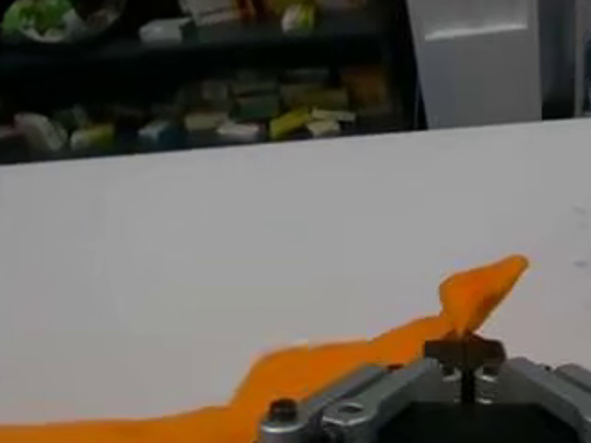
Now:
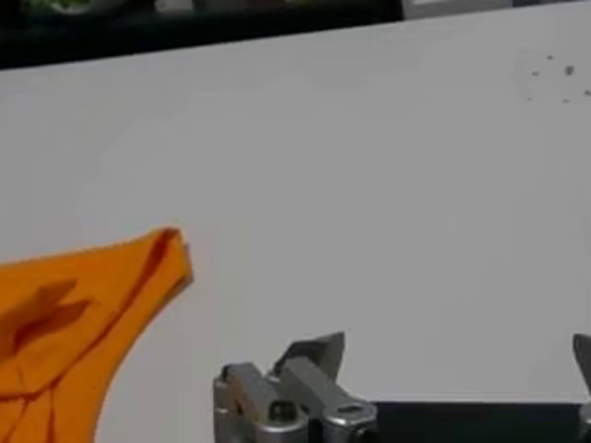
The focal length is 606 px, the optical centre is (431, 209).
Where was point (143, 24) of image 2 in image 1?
[126, 54]
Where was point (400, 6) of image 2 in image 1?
[411, 43]
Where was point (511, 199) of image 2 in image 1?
out of view
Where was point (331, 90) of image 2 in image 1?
[290, 268]
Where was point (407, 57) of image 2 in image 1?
[410, 209]
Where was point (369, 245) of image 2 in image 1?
out of view
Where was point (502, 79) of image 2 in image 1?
[559, 273]
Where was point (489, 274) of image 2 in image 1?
out of view
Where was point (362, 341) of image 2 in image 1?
out of view
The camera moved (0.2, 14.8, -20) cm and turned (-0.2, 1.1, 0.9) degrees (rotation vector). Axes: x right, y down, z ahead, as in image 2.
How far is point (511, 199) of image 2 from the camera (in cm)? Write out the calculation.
Match in image 1: out of view, so can't triangulate
Depth by eye ≈ 40.6 cm
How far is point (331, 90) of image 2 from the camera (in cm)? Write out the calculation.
Match in image 1: (290, 268)
Lens distortion: small
Without the rotation = (290, 268) rotated by (0.2, -1.1, -0.9) degrees = (279, 268)
Parallax in y = 268 − 90 = 178 px
Pixels from centre = 268 − 209 = 59 px
Depth = (focal length × move down − pixels from centre × move ahead) ÷ parallax = (606 × 14.8 − 59 × (-20)) ÷ 178 = (8968.8 − (-1180)) ÷ 178 = 10148.8 ÷ 178 = 57.0 cm
